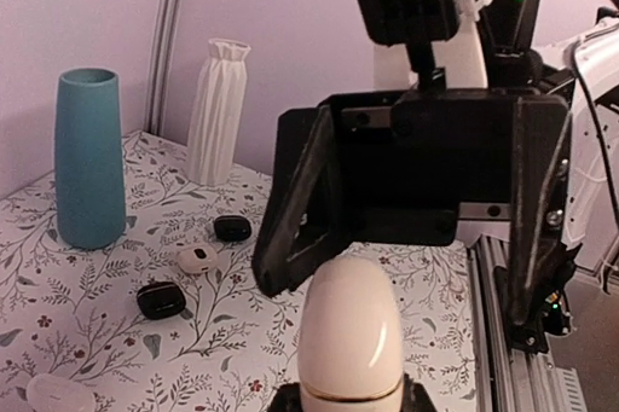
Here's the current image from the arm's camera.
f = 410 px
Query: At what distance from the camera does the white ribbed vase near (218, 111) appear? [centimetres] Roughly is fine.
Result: 62 centimetres.
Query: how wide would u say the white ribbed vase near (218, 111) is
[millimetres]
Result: 77 millimetres.
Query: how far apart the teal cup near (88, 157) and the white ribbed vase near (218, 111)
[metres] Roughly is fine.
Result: 0.25 metres.
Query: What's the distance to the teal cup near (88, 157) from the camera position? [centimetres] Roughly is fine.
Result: 40 centimetres.
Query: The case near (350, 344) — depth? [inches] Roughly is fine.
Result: 3 inches.
